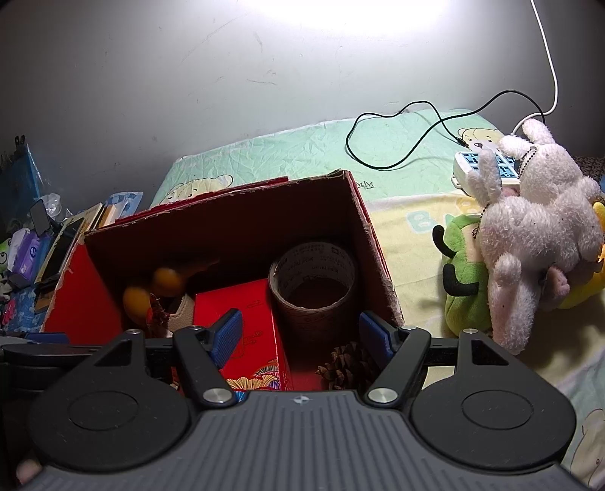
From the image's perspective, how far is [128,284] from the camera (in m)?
0.272

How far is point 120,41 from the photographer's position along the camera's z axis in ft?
1.214

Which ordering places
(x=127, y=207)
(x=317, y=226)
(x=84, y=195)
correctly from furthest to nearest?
1. (x=84, y=195)
2. (x=127, y=207)
3. (x=317, y=226)

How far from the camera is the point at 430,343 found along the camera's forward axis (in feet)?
0.274

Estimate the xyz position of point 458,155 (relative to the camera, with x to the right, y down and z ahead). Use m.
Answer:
(0.244, -0.141, 0.382)

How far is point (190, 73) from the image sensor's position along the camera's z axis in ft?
1.518

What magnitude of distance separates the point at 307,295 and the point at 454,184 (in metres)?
0.281

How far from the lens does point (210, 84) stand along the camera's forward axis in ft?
1.604

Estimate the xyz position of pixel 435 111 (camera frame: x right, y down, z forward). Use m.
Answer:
(0.305, -0.309, 0.552)

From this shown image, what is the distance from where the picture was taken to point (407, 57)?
0.476 meters

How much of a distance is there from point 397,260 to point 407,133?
1.063 ft

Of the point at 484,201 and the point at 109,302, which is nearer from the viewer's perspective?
the point at 484,201

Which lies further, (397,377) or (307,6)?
(307,6)

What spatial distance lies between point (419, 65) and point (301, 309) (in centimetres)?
58.0

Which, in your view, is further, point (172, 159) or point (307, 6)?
point (172, 159)

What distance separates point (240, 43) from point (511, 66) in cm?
66.1

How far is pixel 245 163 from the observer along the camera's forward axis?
51.5cm

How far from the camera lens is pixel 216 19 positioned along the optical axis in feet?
1.281

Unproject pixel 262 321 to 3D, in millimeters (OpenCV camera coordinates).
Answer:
(-34, 65, 231)

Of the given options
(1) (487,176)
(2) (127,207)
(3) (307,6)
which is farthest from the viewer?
(2) (127,207)

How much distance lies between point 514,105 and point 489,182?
645 millimetres

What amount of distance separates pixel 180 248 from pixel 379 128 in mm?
453

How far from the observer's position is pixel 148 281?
0.904ft
